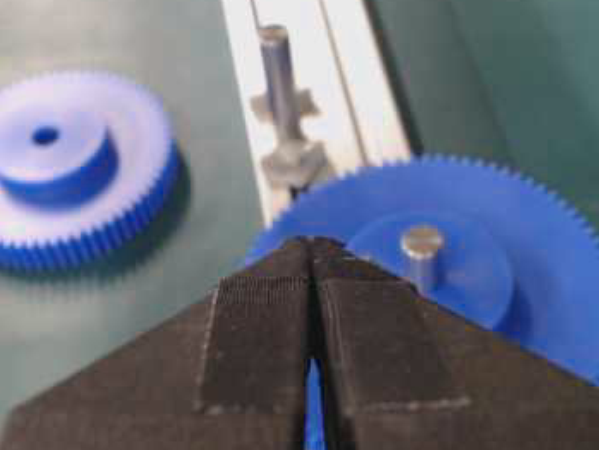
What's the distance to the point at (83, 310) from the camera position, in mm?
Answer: About 432 mm from the camera.
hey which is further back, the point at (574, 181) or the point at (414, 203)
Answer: The point at (574, 181), it's more distant.
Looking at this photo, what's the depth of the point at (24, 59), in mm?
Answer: Maybe 535 mm.
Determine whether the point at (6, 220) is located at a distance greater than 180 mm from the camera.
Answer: Yes
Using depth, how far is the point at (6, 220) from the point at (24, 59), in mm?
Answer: About 118 mm, straight-line.
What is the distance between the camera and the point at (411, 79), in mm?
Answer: I'd say 492 mm.
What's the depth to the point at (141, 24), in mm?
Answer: 541 mm or so.
